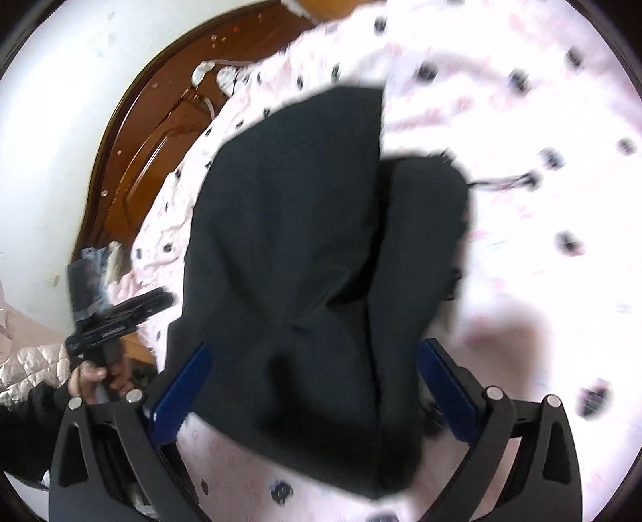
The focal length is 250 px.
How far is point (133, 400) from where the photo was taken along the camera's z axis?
57 millimetres

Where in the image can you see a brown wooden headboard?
(152, 133)

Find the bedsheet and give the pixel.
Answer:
(541, 120)

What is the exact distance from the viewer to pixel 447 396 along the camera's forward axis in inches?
3.08

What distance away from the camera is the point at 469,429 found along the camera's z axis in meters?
0.057

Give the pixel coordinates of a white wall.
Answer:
(55, 100)

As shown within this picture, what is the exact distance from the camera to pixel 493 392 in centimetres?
6.3

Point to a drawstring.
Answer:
(505, 183)
